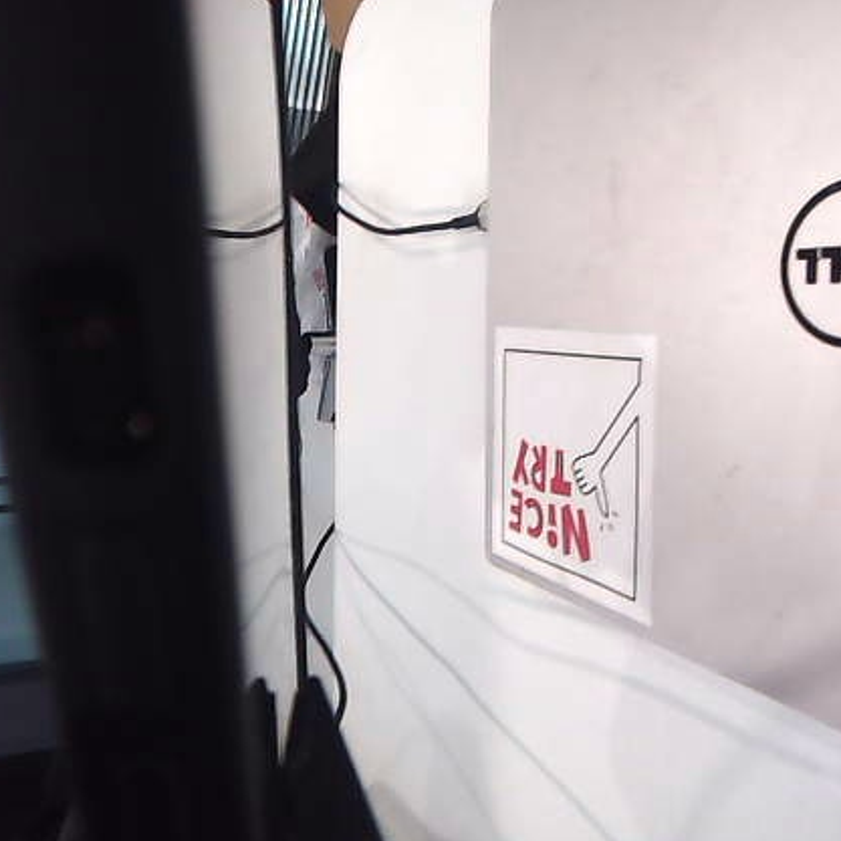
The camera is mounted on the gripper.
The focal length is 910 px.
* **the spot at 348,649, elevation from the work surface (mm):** 0
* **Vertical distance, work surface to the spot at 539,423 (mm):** 18
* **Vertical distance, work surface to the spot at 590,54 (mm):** 19
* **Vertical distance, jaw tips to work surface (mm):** 185
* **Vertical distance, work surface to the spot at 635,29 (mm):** 19
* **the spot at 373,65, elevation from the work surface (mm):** 0
